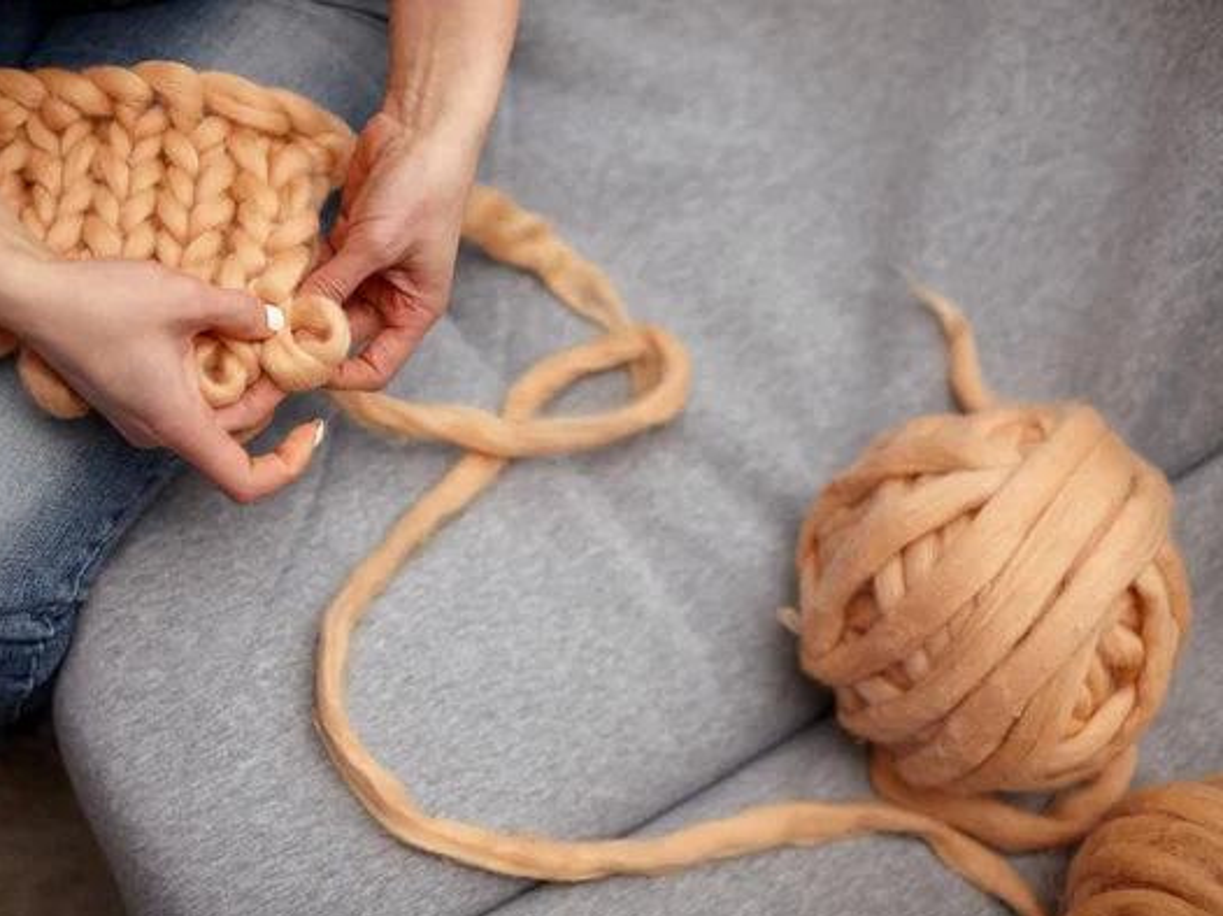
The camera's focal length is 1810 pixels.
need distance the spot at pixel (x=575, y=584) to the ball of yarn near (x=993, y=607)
21.9 cm
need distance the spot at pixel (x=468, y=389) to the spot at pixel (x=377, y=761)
20.8 cm
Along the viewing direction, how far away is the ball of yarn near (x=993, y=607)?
84.4 cm
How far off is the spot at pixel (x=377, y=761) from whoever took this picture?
90.0 cm
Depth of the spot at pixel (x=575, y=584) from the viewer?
94.9 cm
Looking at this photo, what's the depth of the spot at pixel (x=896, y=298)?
101.7 cm
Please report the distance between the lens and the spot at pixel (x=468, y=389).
97.8 cm
